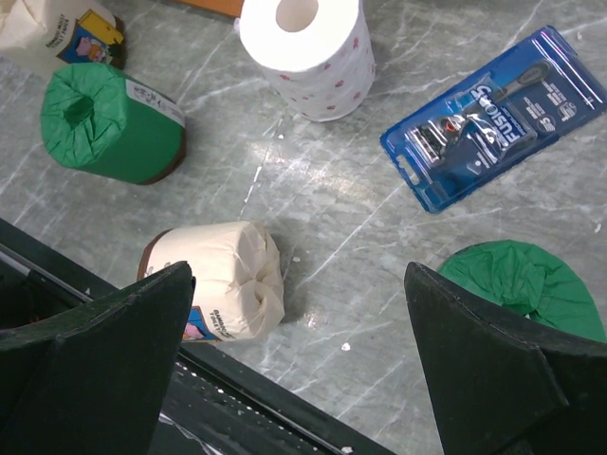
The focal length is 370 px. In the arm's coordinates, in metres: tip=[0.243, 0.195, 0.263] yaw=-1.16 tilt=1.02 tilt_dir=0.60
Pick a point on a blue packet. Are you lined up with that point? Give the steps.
Blue packet: pixel (536, 94)
Going straight down, the gripper lands at: (378, 271)
Gap right in the image: about 0.158 m
Gap up in the image: about 0.172 m
Image right, in the arm's axes = (cos(yaw), sin(yaw)) = (cos(-1.16), sin(-1.16)) = (0.399, -0.917)
Image up, in the arm's axes = (-sin(yaw), cos(yaw)) = (0.917, 0.399)
Move = gap right * image right + gap up * image up = 0.158 * (0.399, -0.917) + 0.172 * (0.917, 0.399) = (0.221, -0.076) m
Target = tip + move = (0.243, 0.195) + (0.221, -0.076) = (0.464, 0.119) m
Distance to move = sqrt(0.221^2 + (-0.076)^2) = 0.234 m
Lined up (within 0.02 m)? 0.234 >= 0.02, so no
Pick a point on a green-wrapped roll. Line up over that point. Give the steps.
Green-wrapped roll: pixel (110, 127)
Going straight down, the gripper lands at: (378, 271)
Gap right in the image: about -0.241 m
Gap up in the image: about 0.138 m
Image right, in the arm's axes = (cos(yaw), sin(yaw)) = (cos(-1.16), sin(-1.16)) = (0.399, -0.917)
Image up, in the arm's axes = (-sin(yaw), cos(yaw)) = (0.917, 0.399)
Move = gap right * image right + gap up * image up = -0.241 * (0.399, -0.917) + 0.138 * (0.917, 0.399) = (0.030, 0.276) m
Target = tip + move = (0.243, 0.195) + (0.030, 0.276) = (0.273, 0.471) m
Distance to move = sqrt(0.030^2 + 0.276^2) = 0.278 m
Lined up before moving (within 0.02 m)? 0.278 >= 0.02, so no
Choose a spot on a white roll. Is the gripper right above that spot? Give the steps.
White roll: pixel (308, 45)
Going straight down, the gripper lands at: (378, 271)
Gap right in the image: about -0.038 m
Gap up in the image: about 0.186 m
Image right, in the arm's axes = (cos(yaw), sin(yaw)) = (cos(-1.16), sin(-1.16)) = (0.399, -0.917)
Image up, in the arm's axes = (-sin(yaw), cos(yaw)) = (0.917, 0.399)
Move = gap right * image right + gap up * image up = -0.038 * (0.399, -0.917) + 0.186 * (0.917, 0.399) = (0.155, 0.109) m
Target = tip + move = (0.243, 0.195) + (0.155, 0.109) = (0.398, 0.304) m
Distance to move = sqrt(0.155^2 + 0.109^2) = 0.189 m
Lined up (within 0.02 m)? 0.189 >= 0.02, so no
